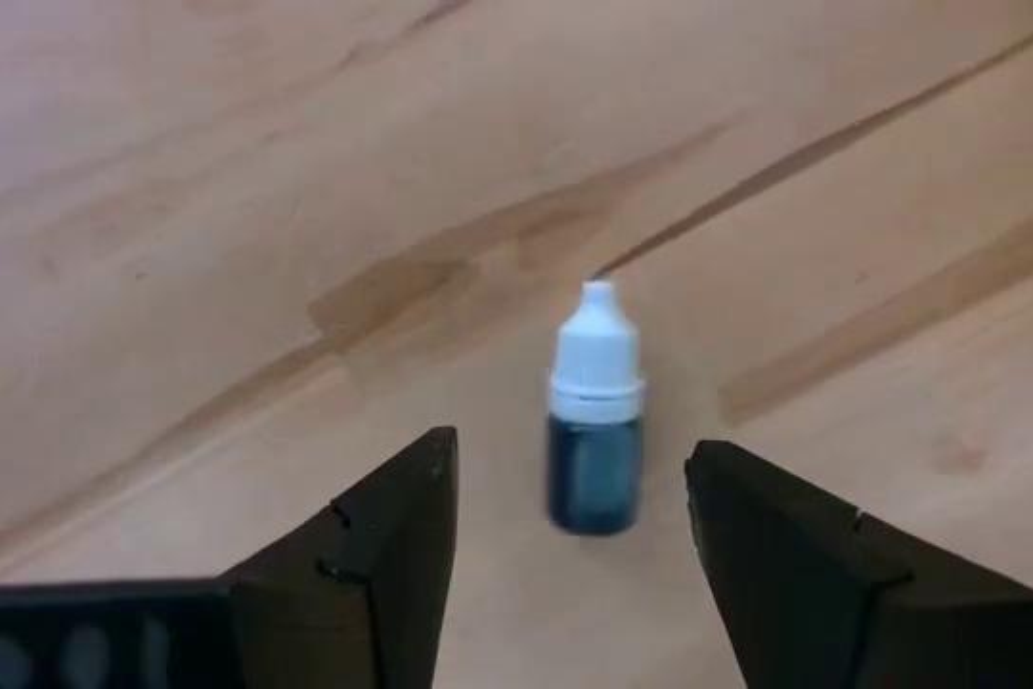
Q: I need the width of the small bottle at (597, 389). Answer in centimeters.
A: 1.7
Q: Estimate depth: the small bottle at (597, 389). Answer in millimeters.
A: 114
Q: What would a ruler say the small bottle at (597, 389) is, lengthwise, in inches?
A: 1.9
